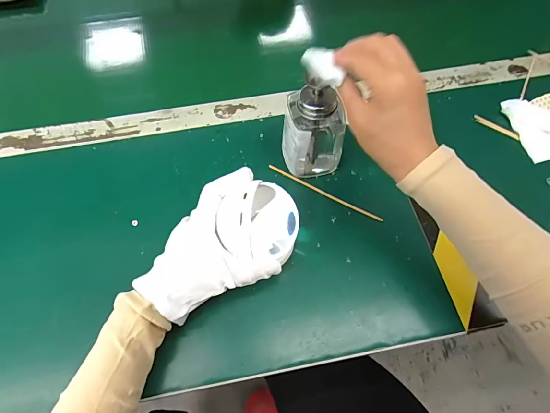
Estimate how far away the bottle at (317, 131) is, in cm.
37.6
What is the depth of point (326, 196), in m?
0.395
